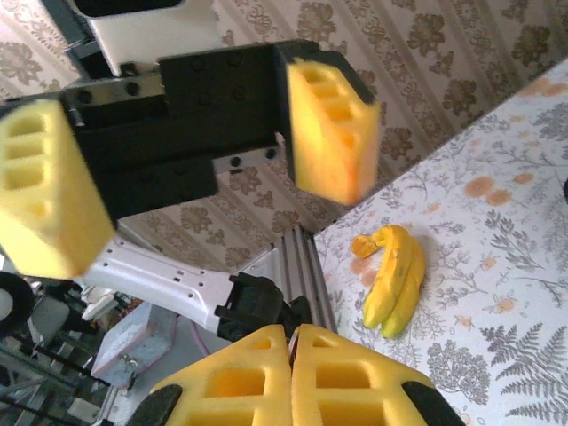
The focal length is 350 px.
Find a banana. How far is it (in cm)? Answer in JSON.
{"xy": [389, 306], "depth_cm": 40.0}
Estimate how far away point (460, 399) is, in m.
0.33
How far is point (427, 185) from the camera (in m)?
0.57
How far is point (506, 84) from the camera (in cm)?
65.0
